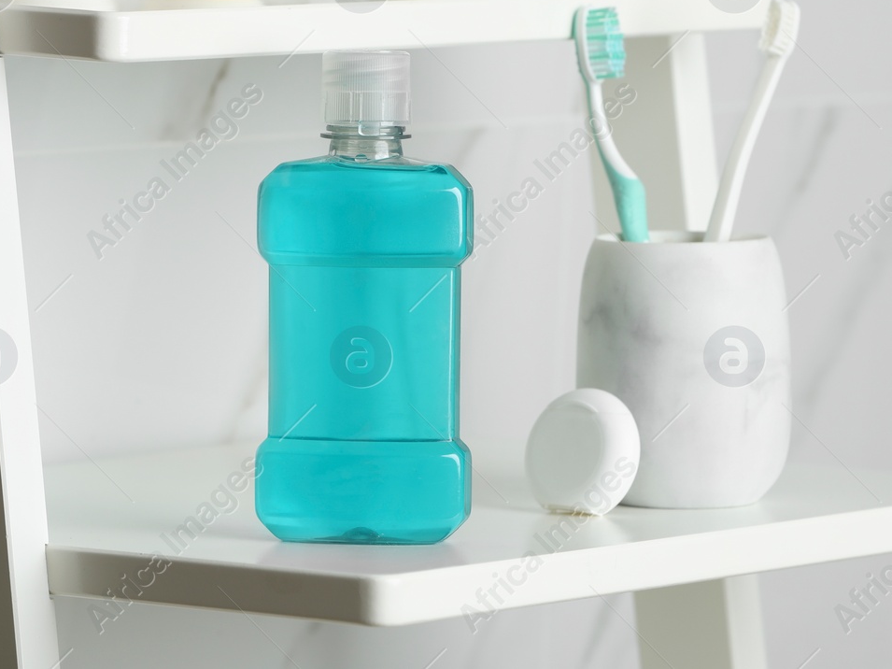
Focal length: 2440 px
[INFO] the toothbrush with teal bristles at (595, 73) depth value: 39.5 inches.
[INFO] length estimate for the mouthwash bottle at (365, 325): 7.4 inches.
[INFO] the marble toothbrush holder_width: 3.4 inches.
